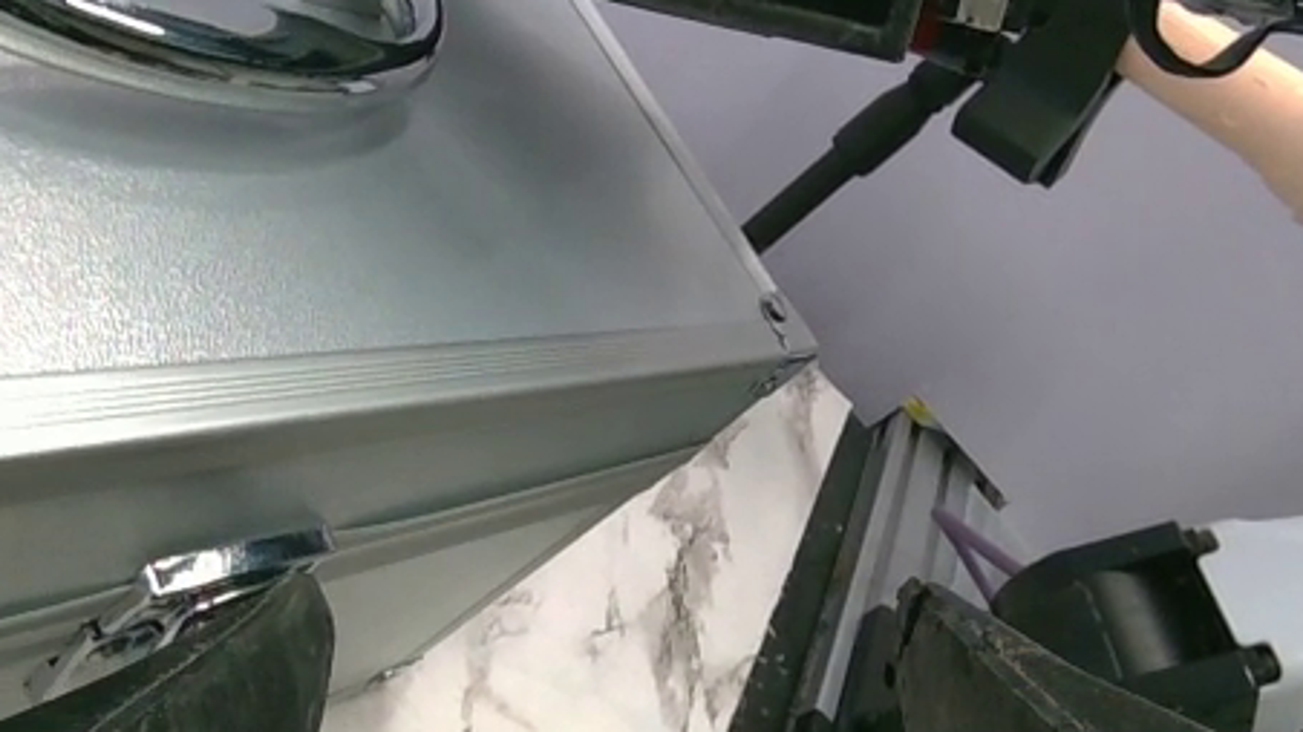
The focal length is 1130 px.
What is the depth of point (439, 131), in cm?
17.6
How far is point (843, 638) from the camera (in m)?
0.501
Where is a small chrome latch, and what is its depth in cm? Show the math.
Position in the image: (180, 589)
Edge pixels: (46, 660), (316, 525)
Size in pixels = sqrt((316 - 46)^2 + (660 - 525)^2) = 302 px
Actual size: about 4.0 cm
Depth = focal length * actual size / size in pixels = 1130 * 4.0 / 302 = 15.0 cm
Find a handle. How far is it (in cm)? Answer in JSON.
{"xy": [358, 33], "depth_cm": 16.1}
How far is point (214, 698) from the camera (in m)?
0.122
